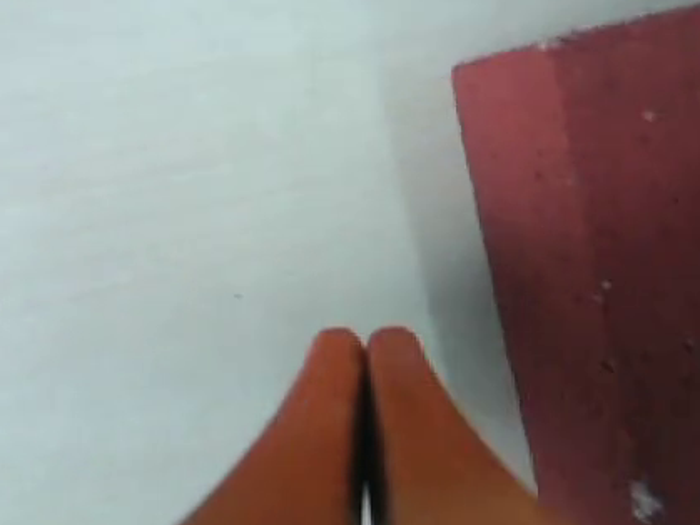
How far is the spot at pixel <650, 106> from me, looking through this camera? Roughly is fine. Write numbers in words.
One hundred thirty-seven millimetres
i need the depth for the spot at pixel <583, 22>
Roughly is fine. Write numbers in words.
One hundred eighty-six millimetres
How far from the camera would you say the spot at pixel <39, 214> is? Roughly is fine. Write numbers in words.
One hundred sixty-five millimetres
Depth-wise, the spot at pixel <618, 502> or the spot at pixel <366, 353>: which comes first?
The spot at pixel <366, 353>
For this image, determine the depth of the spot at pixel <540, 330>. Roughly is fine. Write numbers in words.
One hundred seventy millimetres
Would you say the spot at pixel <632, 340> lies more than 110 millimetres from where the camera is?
Yes
